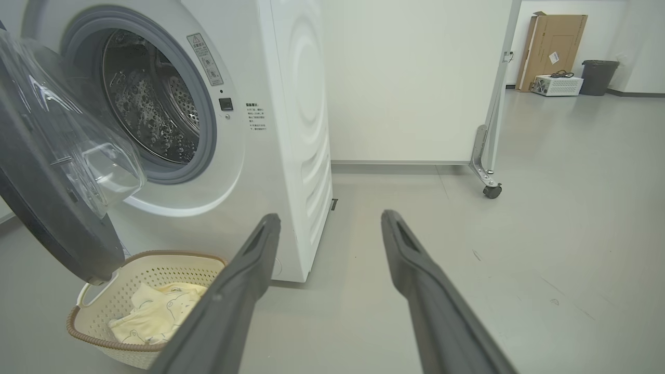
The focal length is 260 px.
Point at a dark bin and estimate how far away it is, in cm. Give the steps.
Pixel: (599, 69)
Edges: (581, 76), (611, 79)
Apparent span = √((611 - 581)² + (79 - 76)²) = 30 px
Actual span ≈ 26.9 cm
Depth = focal length · actual span / apparent span = 260 · 26.9 / 30 = 233.1 cm
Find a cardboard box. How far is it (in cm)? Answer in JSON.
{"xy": [555, 30], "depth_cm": 231.5}
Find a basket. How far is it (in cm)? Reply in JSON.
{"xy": [158, 268], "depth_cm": 63.5}
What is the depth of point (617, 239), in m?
0.740
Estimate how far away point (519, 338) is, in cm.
52.5
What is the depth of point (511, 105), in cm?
214.5
